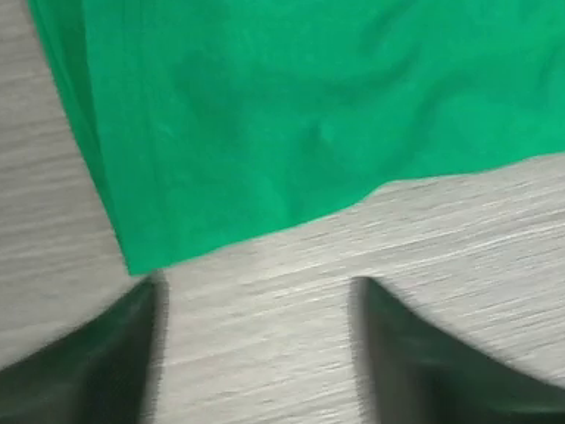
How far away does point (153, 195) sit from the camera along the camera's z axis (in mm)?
235

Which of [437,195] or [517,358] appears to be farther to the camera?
[517,358]

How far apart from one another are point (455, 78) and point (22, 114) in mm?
180

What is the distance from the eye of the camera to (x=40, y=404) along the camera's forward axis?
0.230 ft

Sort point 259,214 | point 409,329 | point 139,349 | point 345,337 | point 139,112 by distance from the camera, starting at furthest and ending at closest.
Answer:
point 345,337 → point 259,214 → point 139,112 → point 139,349 → point 409,329

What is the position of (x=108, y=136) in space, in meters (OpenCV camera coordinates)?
(-0.069, -0.030, 0.227)

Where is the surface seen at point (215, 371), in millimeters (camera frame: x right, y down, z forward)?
(-31, 74, 267)

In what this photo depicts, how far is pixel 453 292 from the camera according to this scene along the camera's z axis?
278 mm

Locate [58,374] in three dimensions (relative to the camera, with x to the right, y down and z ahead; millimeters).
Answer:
(-32, 23, 82)

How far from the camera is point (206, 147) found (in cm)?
23.7

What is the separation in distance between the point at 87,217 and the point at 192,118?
6.2cm

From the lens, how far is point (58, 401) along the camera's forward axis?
7.7 centimetres

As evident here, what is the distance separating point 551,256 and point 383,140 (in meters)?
0.113

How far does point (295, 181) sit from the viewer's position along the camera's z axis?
9.63 inches

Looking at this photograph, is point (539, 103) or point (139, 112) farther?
point (539, 103)

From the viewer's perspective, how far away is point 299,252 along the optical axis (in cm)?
26.2

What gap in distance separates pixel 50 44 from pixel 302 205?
120mm

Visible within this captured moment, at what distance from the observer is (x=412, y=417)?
0.098 m

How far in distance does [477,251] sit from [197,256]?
13.2 centimetres

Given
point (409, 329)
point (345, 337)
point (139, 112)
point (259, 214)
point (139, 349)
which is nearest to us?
point (409, 329)

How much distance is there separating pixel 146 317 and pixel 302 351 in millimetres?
151

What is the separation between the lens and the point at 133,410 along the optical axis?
4.72 inches

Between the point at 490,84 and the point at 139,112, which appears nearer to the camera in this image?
the point at 139,112
